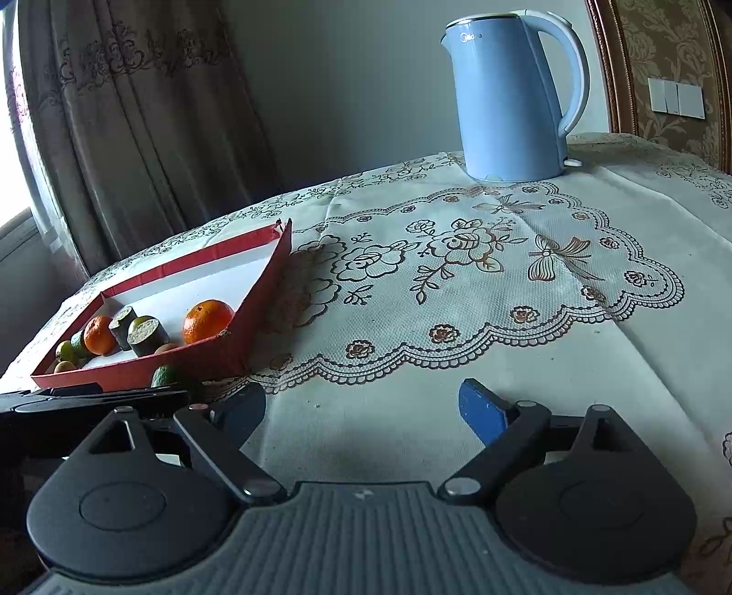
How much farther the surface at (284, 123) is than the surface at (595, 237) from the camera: 890 mm.
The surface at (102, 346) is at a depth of 283 mm.
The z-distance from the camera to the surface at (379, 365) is 191 mm.
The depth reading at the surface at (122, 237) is 744 mm.
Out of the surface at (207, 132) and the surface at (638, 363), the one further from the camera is the surface at (207, 132).
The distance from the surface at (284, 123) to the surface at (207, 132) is 290 mm.
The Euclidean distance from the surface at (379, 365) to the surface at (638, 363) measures 143 mm.
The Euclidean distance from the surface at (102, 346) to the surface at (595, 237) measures 481 mm.
